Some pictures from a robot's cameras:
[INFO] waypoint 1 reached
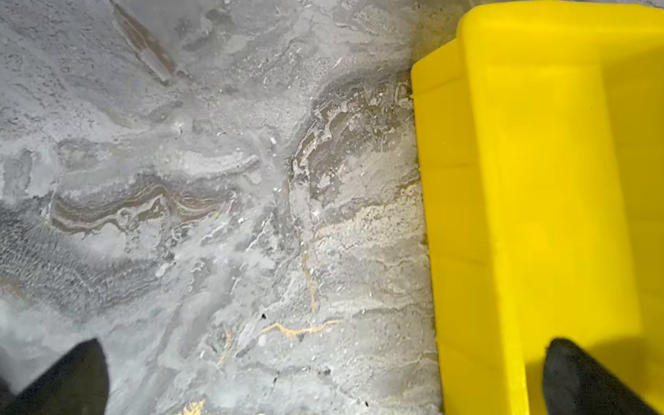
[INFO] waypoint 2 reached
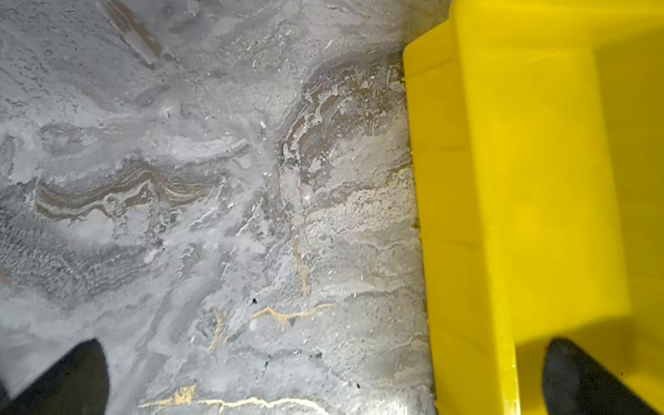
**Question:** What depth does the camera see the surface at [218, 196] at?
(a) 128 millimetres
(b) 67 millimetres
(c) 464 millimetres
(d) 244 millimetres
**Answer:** d

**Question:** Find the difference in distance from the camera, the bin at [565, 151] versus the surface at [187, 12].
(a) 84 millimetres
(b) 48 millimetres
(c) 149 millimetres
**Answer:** a

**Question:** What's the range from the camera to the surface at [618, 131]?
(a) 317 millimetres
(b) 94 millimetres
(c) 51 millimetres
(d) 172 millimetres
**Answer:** a

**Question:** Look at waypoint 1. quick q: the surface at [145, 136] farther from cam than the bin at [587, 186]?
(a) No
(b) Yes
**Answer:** a

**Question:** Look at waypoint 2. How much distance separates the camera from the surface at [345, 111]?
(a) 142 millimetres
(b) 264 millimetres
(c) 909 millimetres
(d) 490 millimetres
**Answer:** b

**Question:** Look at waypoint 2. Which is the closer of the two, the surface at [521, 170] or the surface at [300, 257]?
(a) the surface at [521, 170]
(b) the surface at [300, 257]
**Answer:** b

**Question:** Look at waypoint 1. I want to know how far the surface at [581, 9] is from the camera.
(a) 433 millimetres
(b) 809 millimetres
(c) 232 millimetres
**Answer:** c

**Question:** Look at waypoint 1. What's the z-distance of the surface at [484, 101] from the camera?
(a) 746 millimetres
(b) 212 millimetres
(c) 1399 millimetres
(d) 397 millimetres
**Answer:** b

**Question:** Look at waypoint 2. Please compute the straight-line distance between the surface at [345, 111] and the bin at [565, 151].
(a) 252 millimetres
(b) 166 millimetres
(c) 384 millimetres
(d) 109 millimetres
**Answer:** b

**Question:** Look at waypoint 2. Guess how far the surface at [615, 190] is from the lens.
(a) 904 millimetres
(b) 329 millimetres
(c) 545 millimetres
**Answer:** b

